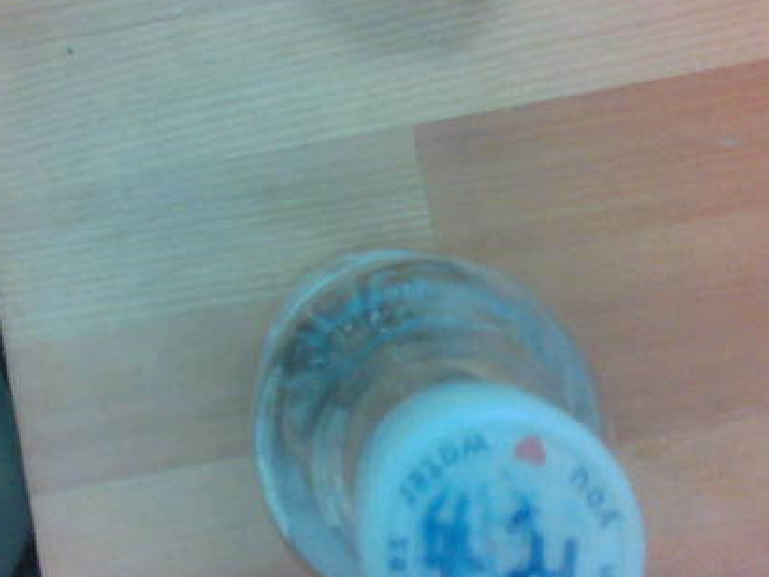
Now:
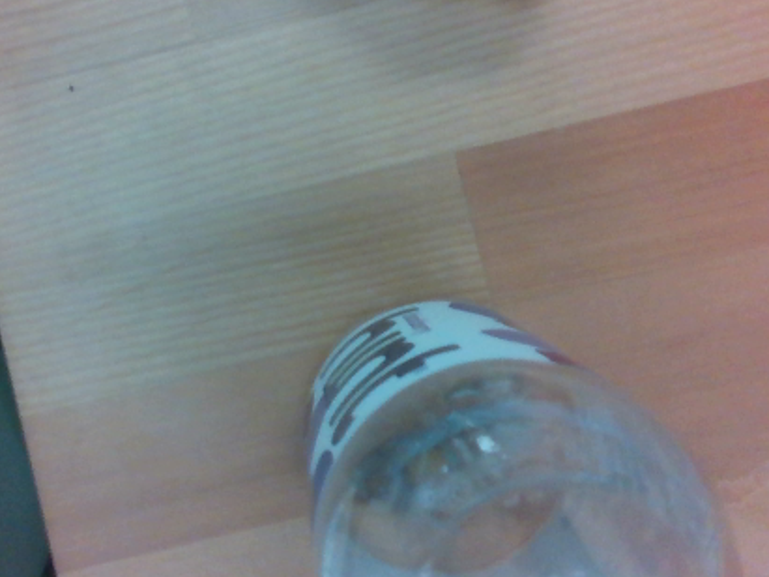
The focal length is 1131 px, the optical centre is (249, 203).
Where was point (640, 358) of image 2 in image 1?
[573, 321]
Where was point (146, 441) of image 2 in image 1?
[119, 375]
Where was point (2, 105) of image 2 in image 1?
[6, 63]
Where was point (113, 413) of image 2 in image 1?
[90, 348]
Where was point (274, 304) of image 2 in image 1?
[242, 256]
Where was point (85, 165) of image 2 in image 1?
[77, 121]
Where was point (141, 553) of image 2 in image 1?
[108, 479]
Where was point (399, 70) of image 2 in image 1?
[366, 50]
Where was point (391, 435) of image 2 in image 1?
[321, 306]
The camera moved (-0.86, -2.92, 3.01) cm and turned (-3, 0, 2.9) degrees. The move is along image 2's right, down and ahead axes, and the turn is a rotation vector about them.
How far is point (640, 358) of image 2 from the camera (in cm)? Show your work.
Match in image 1: (573, 321)
Lens distortion: small
Corrected for the turn = (573, 321) rotated by (3, 0, -2.9) degrees = (576, 245)
Disparity in y = 245 - 358 = -113 px
Pixels from centre = 245 - 203 = 42 px
Depth = (focal length × move down - pixels from centre × move ahead) / disparity = (1131 × (-2.92) - 42 × 3.01) / (-113) = (-3302.52 - 126.42) / (-113) = -3428.94 / (-113) = 30.3 cm
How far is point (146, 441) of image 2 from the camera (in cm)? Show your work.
Match in image 1: (119, 375)
Lens distortion: small
Corrected for the turn = (119, 375) rotated by (3, 0, -2.9) degrees = (127, 321)
Disparity in y = 321 - 441 = -120 px
Pixels from centre = 321 - 203 = 118 px
Depth = (focal length × move down - pixels from centre × move ahead) / disparity = (1131 × (-2.92) - 118 × 3.01) / (-120) = (-3302.52 - 355.18) / (-120) = -3657.7 / (-120) = 30.5 cm
